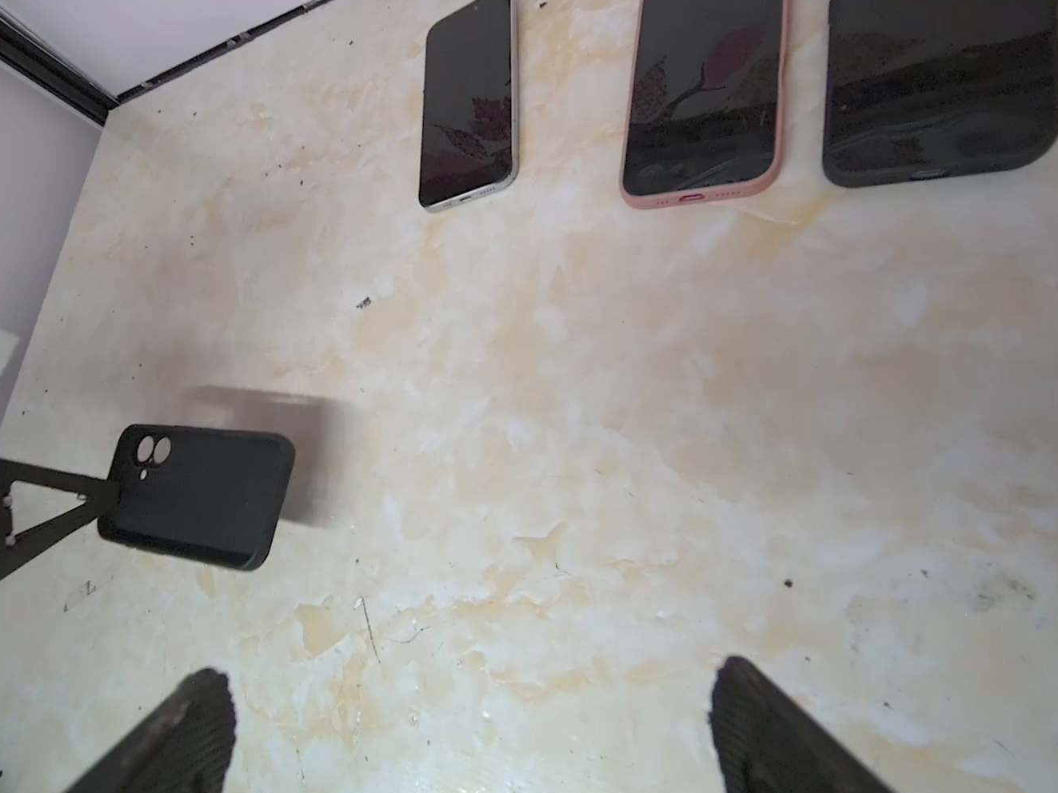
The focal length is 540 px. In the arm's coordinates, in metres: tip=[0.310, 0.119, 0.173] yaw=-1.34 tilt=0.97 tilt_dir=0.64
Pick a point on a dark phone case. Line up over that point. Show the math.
Dark phone case: at (200, 510)
Going straight down, the gripper lands at: (656, 649)
Offset right in the image ~ -0.254 m
Offset up in the image ~ 0.071 m
Image right, in the arm's axes = (cos(yaw), sin(yaw)) = (cos(-1.34), sin(-1.34)) = (0.229, -0.973)
Image up, in the arm's axes = (-sin(yaw), cos(yaw)) = (0.973, 0.229)
Move = offset right * image right + offset up * image up = -0.254 * (0.229, -0.973) + 0.071 * (0.973, 0.229) = (0.011, 0.263) m
Target = tip + move = (0.310, 0.119) + (0.011, 0.263) = (0.321, 0.382) m
Distance to move = sqrt(0.011**2 + 0.263**2) = 0.263 m
Lined up already (within 0.02 m)? 0.263 >= 0.02, so no
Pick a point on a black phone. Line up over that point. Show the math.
Black phone: at (472, 40)
Going straight down, the gripper lands at: (656, 649)
Offset right in the image ~ -0.070 m
Offset up in the image ~ 0.358 m
Image right, in the arm's axes = (cos(yaw), sin(yaw)) = (cos(-1.34), sin(-1.34)) = (0.229, -0.973)
Image up, in the arm's axes = (-sin(yaw), cos(yaw)) = (0.973, 0.229)
Move = offset right * image right + offset up * image up = -0.070 * (0.229, -0.973) + 0.358 * (0.973, 0.229) = (0.332, 0.150) m
Target = tip + move = (0.310, 0.119) + (0.332, 0.150) = (0.642, 0.269) m
Distance to move = sqrt(0.332**2 + 0.150**2) = 0.364 m
Lined up already (within 0.02 m)? 0.364 >= 0.02, so no
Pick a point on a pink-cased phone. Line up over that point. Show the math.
Pink-cased phone: at (739, 190)
Going straight down, the gripper lands at: (656, 649)
Offset right in the image ~ 0.066 m
Offset up in the image ~ 0.186 m
Image right, in the arm's axes = (cos(yaw), sin(yaw)) = (cos(-1.34), sin(-1.34)) = (0.229, -0.973)
Image up, in the arm's axes = (-sin(yaw), cos(yaw)) = (0.973, 0.229)
Move = offset right * image right + offset up * image up = 0.066 * (0.229, -0.973) + 0.186 * (0.973, 0.229) = (0.196, -0.022) m
Target = tip + move = (0.310, 0.119) + (0.196, -0.022) = (0.506, 0.097) m
Distance to move = sqrt(0.196**2 + (-0.022)**2) = 0.197 m
Lined up already (within 0.02 m)? 0.197 >= 0.02, so no
